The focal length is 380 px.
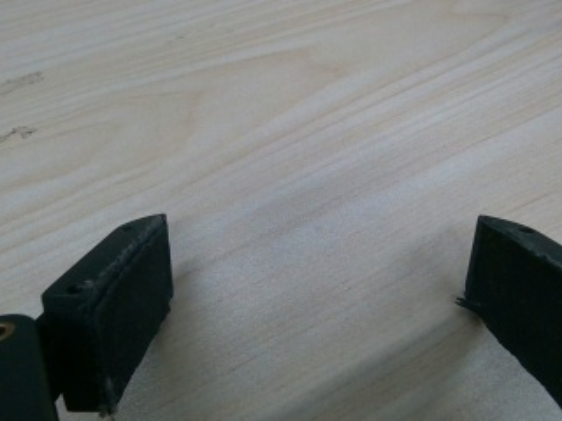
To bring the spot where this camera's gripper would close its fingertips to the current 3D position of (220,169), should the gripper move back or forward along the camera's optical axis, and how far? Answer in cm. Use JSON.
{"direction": "forward", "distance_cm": 2.1}

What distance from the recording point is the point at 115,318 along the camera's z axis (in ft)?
0.227

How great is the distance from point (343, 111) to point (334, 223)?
0.046 meters

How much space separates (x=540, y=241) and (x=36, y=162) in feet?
0.512

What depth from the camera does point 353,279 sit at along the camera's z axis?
0.379ft

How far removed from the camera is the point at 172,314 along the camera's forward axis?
0.113m

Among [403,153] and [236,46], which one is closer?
[403,153]

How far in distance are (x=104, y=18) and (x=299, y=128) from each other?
0.107 m

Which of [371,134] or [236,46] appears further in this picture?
[236,46]

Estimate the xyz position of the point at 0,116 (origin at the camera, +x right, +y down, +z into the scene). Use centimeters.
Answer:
(-10.8, -3.6, 14.7)

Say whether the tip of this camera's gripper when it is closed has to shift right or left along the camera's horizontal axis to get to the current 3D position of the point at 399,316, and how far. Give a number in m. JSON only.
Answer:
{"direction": "right", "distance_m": 0.023}

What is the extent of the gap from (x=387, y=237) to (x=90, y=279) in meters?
0.086

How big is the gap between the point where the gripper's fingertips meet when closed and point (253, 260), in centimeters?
2.2

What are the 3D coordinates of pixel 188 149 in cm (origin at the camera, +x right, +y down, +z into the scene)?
(-3.3, -2.2, 13.8)

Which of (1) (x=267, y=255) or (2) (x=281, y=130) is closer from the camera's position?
(1) (x=267, y=255)

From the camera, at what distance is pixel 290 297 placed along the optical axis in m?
0.114

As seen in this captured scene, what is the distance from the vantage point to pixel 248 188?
0.130 meters

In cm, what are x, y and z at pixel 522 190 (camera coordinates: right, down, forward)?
(8.2, -0.7, 12.7)

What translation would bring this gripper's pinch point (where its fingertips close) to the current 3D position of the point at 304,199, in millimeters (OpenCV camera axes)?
(-3, -11, 14)

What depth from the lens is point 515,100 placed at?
14.3 cm

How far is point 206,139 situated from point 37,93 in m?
0.074

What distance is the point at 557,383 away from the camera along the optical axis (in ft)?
0.231

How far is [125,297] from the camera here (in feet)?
0.240

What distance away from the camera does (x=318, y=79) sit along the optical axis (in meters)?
0.151

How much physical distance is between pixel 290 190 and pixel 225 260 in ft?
0.105
